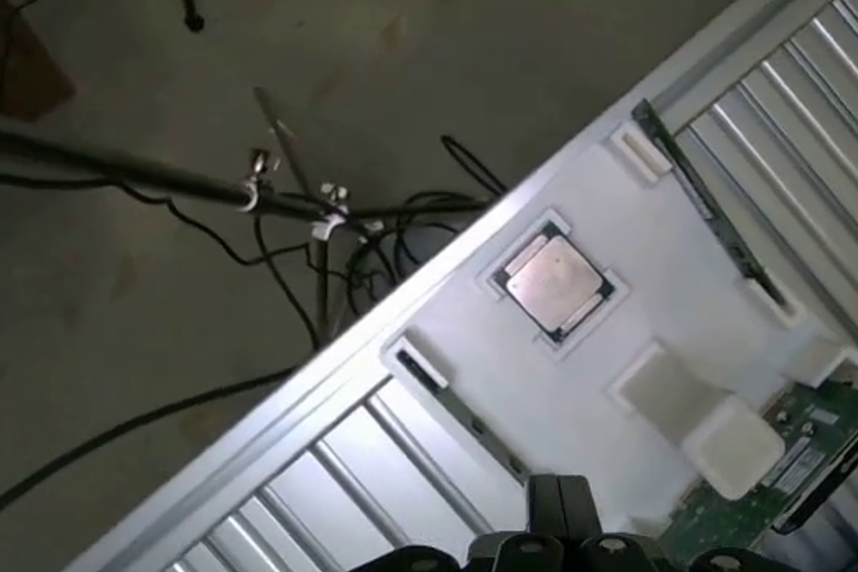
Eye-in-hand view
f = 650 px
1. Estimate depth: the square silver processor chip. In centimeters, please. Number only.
35
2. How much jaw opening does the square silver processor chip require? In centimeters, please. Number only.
5
